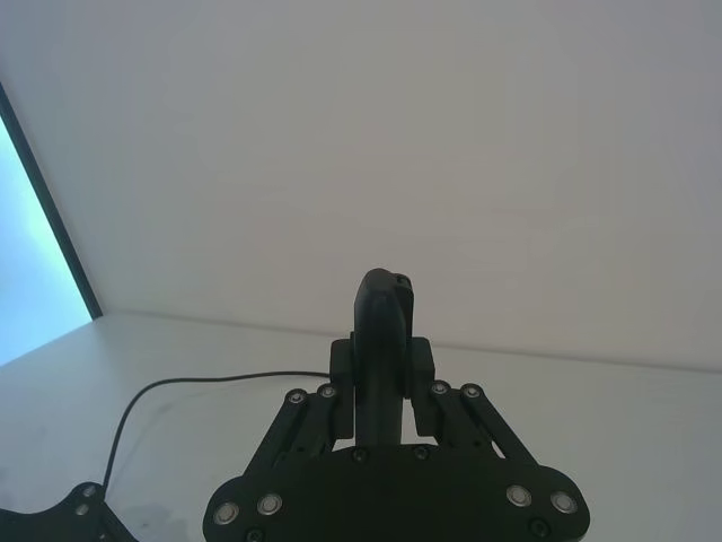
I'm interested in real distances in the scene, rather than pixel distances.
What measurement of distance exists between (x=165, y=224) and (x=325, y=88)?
35.1 cm

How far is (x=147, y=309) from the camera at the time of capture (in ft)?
2.609

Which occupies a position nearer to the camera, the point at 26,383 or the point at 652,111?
the point at 652,111

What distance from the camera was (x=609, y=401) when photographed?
1.339 feet

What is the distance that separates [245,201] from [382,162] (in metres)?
0.210

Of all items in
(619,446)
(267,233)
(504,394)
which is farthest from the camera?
(267,233)

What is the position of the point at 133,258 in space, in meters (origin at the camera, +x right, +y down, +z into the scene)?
(-0.389, -0.022, 0.747)

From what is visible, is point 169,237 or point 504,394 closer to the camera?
point 504,394

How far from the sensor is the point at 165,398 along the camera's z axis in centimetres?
52.1

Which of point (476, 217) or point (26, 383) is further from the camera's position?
point (26, 383)

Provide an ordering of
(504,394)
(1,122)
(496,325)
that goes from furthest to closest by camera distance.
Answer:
(1,122)
(496,325)
(504,394)

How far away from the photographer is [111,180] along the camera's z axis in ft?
2.243

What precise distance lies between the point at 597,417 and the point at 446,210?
0.245 m

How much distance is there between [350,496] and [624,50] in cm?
41.0

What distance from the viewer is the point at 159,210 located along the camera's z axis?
0.668 m

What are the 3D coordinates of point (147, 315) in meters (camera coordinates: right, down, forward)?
(-0.364, 0.075, 0.744)

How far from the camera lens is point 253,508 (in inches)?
3.79

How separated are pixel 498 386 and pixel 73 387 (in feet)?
1.756

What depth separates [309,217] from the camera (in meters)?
0.557

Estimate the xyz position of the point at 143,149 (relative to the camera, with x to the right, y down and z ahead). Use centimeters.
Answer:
(-31.2, -17.3, 62.7)

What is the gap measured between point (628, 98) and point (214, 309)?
61.5 centimetres

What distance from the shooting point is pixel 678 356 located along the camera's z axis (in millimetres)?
440

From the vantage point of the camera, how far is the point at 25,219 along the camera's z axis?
0.757 metres
